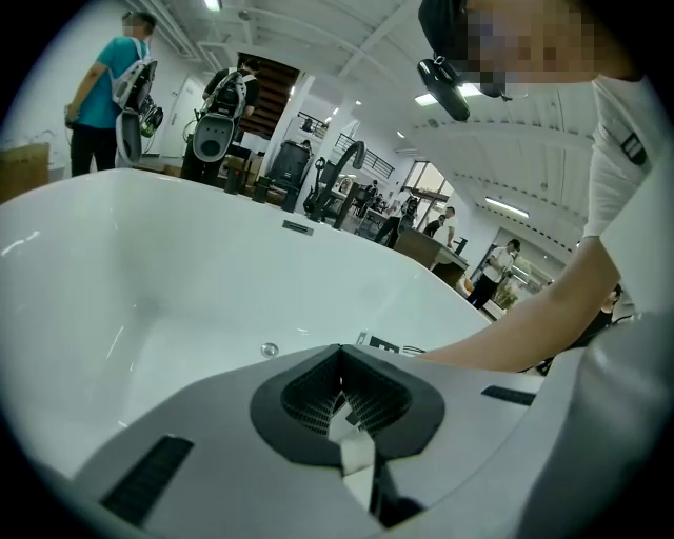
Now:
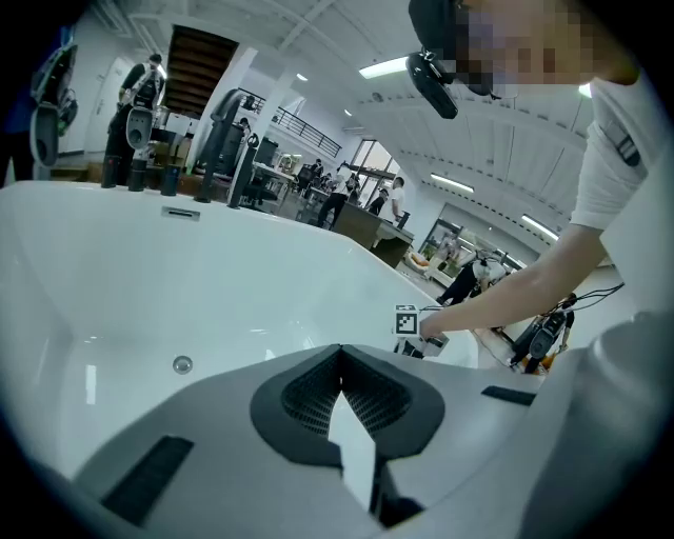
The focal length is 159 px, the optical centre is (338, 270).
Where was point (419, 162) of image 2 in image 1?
[474, 185]
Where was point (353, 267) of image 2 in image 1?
[418, 287]
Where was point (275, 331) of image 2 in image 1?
[345, 334]
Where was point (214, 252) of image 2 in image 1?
[316, 261]
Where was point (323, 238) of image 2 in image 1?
[397, 259]
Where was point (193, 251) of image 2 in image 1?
[300, 258]
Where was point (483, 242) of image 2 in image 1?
[538, 272]
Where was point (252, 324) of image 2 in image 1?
[328, 325]
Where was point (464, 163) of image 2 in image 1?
[519, 187]
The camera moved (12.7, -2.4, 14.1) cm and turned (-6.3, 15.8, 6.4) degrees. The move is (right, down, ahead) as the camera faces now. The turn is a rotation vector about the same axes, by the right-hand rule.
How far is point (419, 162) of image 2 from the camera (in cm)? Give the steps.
In image 1: (474, 185)
Lens distortion: too large to triangulate
Estimated depth: about 377.9 cm
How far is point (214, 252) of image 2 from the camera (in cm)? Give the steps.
In image 1: (316, 261)
Lens distortion: too large to triangulate
Estimated depth: about 41.5 cm
